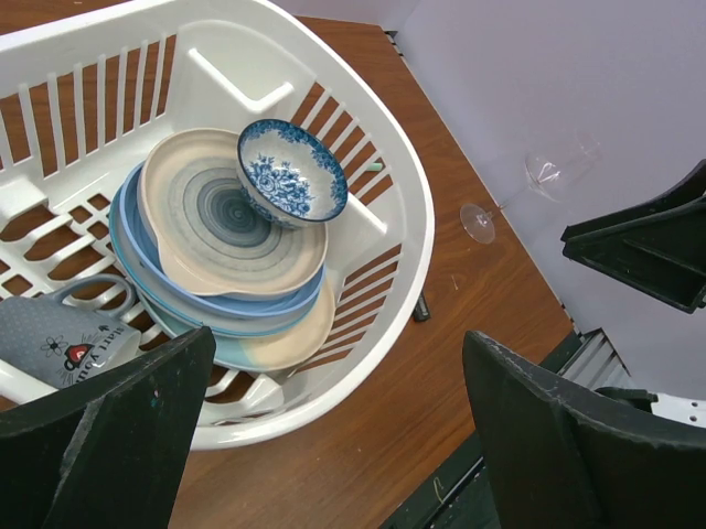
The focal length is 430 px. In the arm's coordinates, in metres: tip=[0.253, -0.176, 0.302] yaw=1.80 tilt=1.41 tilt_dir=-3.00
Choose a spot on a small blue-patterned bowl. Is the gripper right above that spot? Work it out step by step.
Small blue-patterned bowl: pixel (292, 179)
Spot straight below the gripper: (178, 451)
Error right in the picture: about 0.050 m
Error up in the picture: about 0.267 m
Picture right, in the arm's axes = (cos(yaw), sin(yaw)) = (cos(1.80), sin(1.80)) = (-0.227, 0.974)
Picture up, in the arm's axes = (-sin(yaw), cos(yaw)) = (-0.974, -0.227)
Move = error right * picture right + error up * picture up = 0.050 * (-0.227, 0.974) + 0.267 * (-0.974, -0.227) = (-0.271, -0.012) m
Goal = tip + move = (0.253, -0.176) + (-0.271, -0.012) = (-0.018, -0.188) m
Length of the move = sqrt((-0.271)^2 + (-0.012)^2) = 0.271 m
Lined up (within 0.02 m)? 0.271 >= 0.02, so no
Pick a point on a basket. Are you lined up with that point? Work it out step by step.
Basket: pixel (102, 83)
Spot straight below the gripper: (178, 451)
Error right in the picture: about -0.135 m
Error up in the picture: about 0.256 m
Picture right, in the arm's axes = (cos(yaw), sin(yaw)) = (cos(1.80), sin(1.80)) = (-0.227, 0.974)
Picture up, in the arm's axes = (-sin(yaw), cos(yaw)) = (-0.974, -0.227)
Move = error right * picture right + error up * picture up = -0.135 * (-0.227, 0.974) + 0.256 * (-0.974, -0.227) = (-0.219, -0.190) m
Goal = tip + move = (0.253, -0.176) + (-0.219, -0.190) = (0.034, -0.366) m
Length of the move = sqrt((-0.219)^2 + (-0.190)^2) = 0.290 m
Lined up (within 0.02 m)? 0.290 >= 0.02, so no
